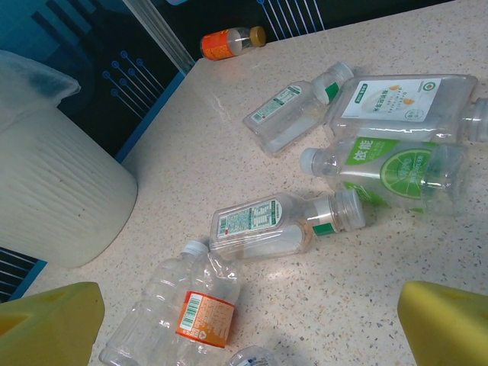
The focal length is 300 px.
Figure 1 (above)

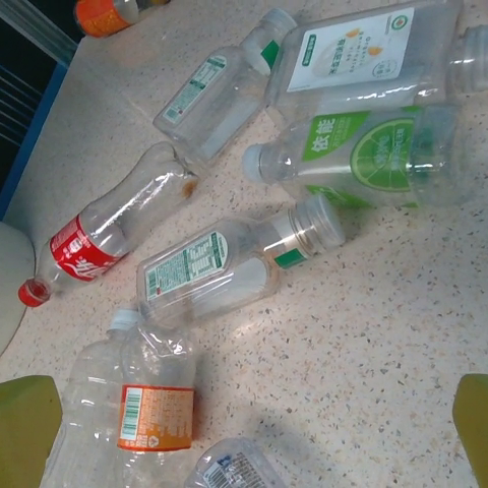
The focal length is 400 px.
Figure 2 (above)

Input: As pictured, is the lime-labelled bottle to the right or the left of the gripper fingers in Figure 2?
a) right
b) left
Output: a
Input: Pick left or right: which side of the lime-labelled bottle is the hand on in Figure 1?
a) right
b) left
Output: b
